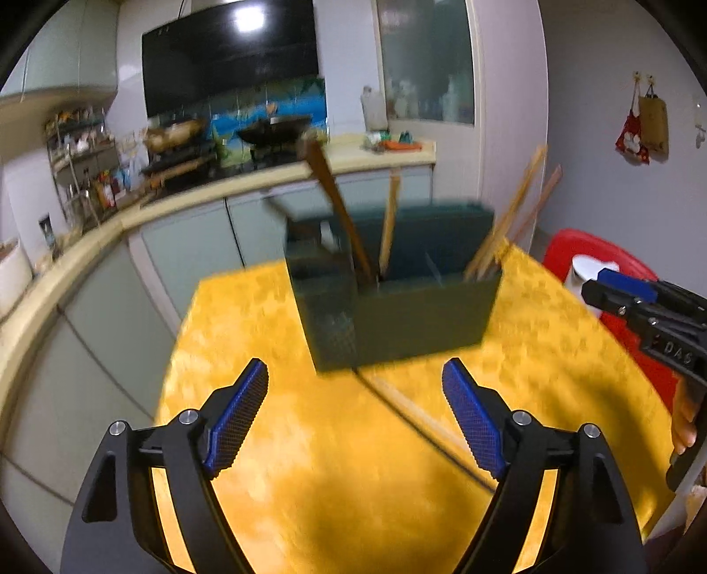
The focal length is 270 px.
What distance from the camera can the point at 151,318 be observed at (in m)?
0.882

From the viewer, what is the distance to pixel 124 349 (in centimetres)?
65.6

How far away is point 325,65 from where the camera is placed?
1007 mm

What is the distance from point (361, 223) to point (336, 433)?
20.3cm

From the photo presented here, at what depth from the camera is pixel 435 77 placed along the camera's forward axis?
0.707 m

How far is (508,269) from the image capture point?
0.444 meters

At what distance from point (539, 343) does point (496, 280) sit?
147 mm

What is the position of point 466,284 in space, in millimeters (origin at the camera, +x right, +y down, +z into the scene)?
(108, -9, 244)

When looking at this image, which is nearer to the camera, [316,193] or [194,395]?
[194,395]

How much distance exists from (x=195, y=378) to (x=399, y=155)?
91.0 centimetres

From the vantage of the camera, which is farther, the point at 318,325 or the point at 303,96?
the point at 303,96

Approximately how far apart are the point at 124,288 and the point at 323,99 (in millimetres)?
1235

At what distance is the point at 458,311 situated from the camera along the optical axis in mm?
266

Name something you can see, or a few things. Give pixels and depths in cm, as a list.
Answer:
- thin loose chopstick [423,419]: 24.7 cm
- desk [274,441]: 23.8 cm

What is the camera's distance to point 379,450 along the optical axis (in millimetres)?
226

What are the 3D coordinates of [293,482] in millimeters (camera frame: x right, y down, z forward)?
(-55, 175, 203)

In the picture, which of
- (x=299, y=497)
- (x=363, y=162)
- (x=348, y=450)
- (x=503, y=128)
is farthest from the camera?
(x=363, y=162)

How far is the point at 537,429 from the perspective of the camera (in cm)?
6.2
